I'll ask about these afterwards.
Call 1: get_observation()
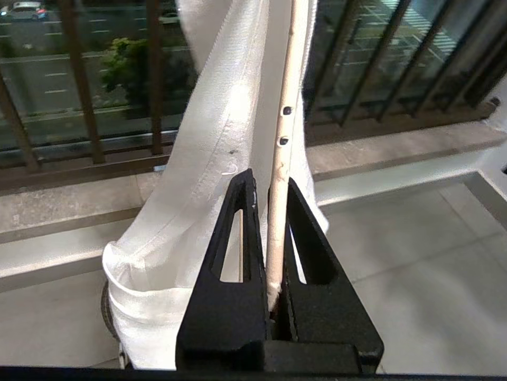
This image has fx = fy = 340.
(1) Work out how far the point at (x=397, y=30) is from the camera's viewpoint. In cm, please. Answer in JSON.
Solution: {"result_cm": 81.2}
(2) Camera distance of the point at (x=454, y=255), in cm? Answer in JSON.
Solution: {"result_cm": 117.1}
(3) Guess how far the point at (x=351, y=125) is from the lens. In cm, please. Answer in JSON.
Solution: {"result_cm": 98.5}
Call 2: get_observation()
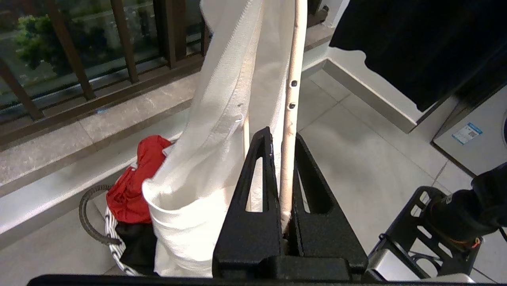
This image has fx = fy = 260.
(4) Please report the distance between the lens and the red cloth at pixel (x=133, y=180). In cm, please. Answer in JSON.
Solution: {"result_cm": 57.4}
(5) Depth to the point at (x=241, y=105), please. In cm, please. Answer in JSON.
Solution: {"result_cm": 16.5}
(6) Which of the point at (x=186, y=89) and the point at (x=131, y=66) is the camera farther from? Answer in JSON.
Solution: {"result": "point at (x=186, y=89)"}
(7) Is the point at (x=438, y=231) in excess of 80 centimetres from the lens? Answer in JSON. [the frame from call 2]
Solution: {"result": false}
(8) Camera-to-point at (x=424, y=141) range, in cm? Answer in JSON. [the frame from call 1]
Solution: {"result_cm": 109.8}
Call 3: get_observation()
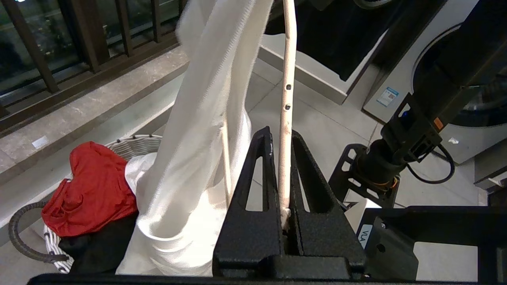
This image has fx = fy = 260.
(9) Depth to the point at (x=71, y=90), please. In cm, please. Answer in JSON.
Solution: {"result_cm": 74.9}
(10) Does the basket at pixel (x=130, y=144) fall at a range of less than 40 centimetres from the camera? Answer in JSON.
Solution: {"result": false}
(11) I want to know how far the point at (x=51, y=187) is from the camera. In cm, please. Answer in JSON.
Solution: {"result_cm": 80.6}
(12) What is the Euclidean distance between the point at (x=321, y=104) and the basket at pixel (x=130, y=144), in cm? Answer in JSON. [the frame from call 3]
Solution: {"result_cm": 108.0}
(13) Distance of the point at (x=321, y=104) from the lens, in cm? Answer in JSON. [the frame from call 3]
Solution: {"result_cm": 145.6}
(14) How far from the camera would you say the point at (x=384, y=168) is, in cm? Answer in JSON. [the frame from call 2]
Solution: {"result_cm": 119.8}
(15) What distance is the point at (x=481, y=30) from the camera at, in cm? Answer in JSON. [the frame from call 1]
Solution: {"result_cm": 91.6}
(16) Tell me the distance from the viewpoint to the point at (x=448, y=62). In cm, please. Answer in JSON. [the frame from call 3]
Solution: {"result_cm": 36.2}
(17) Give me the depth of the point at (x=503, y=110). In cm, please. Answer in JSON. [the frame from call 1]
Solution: {"result_cm": 119.0}
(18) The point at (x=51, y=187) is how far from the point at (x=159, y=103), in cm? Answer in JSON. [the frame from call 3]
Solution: {"result_cm": 46.3}
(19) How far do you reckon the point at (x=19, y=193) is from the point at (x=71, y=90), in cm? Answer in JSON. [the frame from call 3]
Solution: {"result_cm": 32.5}
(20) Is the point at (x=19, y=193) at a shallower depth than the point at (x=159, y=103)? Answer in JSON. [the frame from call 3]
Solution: {"result": true}
